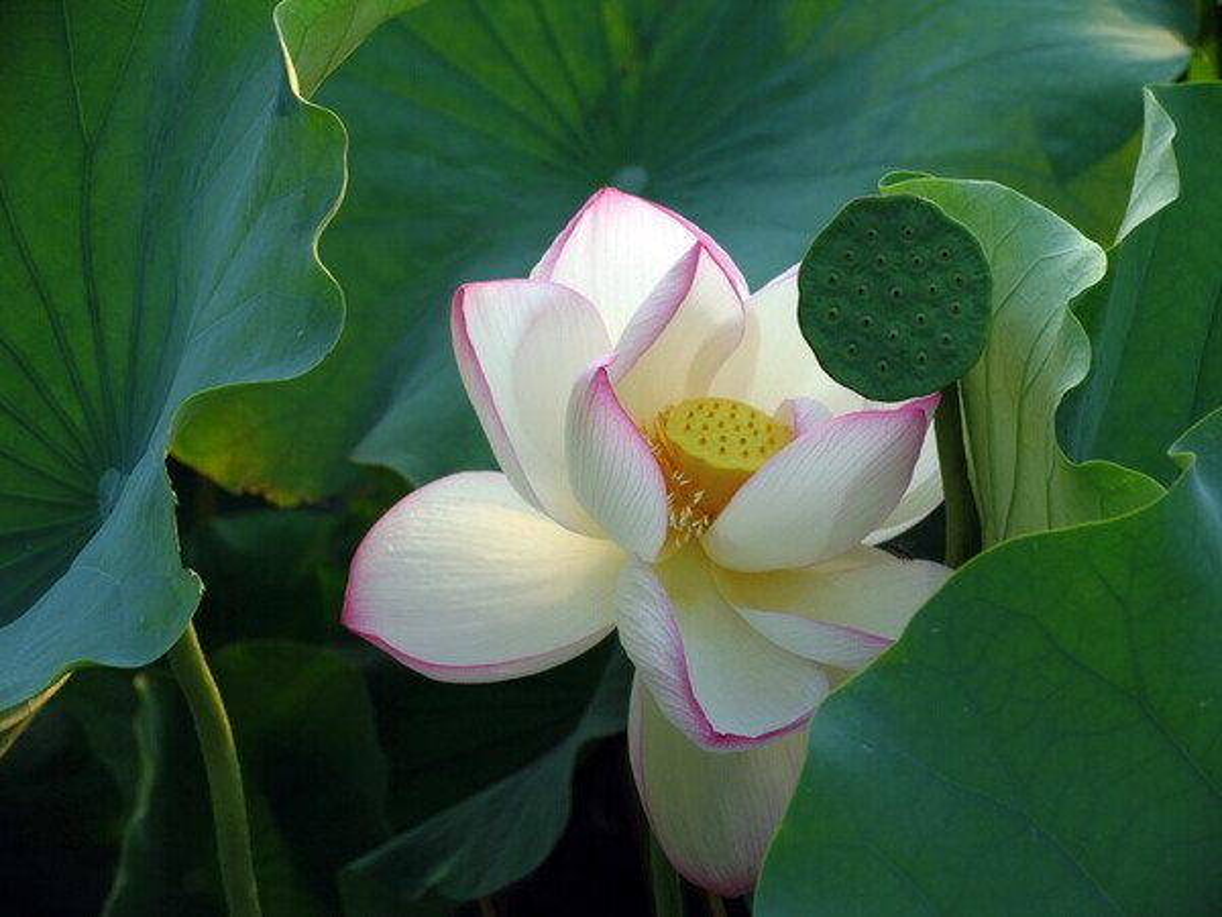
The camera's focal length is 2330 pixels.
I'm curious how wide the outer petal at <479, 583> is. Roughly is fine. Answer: 82 millimeters
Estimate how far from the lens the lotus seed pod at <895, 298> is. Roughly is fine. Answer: 813 millimeters
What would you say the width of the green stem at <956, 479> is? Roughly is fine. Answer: 9 millimeters
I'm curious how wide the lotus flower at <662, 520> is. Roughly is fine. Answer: 239 millimeters
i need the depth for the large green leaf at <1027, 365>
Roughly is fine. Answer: 878 millimeters
